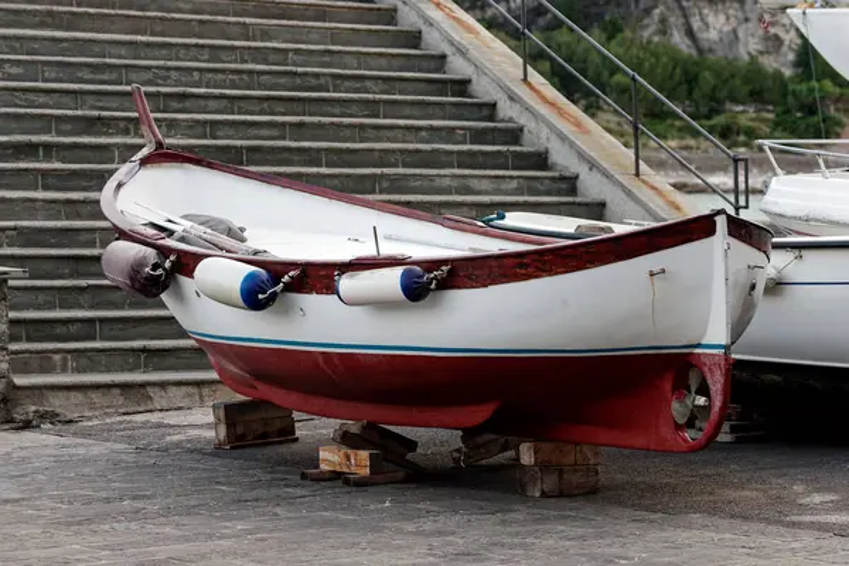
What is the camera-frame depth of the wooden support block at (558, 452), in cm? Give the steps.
Edges: (518, 453), (600, 453)
Physical size parallel to the image plane ≈ 31.2 cm
Apparent size = 600 - 518 = 82 px
Focal length ≈ 2420 px
Depth = focal length · physical size / apparent size = 2420 · 31.2 / 82 = 920.8 cm
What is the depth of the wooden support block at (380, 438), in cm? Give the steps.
Edges: (333, 431), (418, 443)
Physical size parallel to the image plane ≈ 35.4 cm
Apparent size = √((418 - 333)² + (443 - 431)²) = 86 px
Depth = focal length · physical size / apparent size = 2420 · 35.4 / 86 = 996.1 cm
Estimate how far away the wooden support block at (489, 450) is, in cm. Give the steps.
Edges: (451, 457), (519, 440)
Physical size parallel to the image plane ≈ 28.5 cm
Apparent size = √((519 - 451)² + (457 - 440)²) = 70 px
Depth = focal length · physical size / apparent size = 2420 · 28.5 / 70 = 985.3 cm
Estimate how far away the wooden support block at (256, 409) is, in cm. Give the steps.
Edges: (213, 418), (292, 411)
Physical size parallel to the image plane ≈ 37.5 cm
Apparent size = √((292 - 213)² + (418 - 411)²) = 79 px
Depth = focal length · physical size / apparent size = 2420 · 37.5 / 79 = 1148.7 cm
